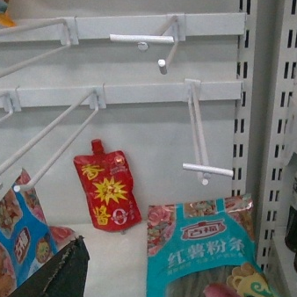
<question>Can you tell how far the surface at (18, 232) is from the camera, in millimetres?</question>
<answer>406 millimetres.</answer>
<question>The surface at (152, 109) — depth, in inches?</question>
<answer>23.4 inches.</answer>
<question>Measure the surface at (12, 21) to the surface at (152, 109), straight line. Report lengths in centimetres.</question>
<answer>22.8 centimetres.</answer>
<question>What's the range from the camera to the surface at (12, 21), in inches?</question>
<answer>19.8 inches.</answer>
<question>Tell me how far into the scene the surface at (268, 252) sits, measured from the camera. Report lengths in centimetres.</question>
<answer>72.6 centimetres.</answer>
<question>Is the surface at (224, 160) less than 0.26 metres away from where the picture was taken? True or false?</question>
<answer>False.</answer>
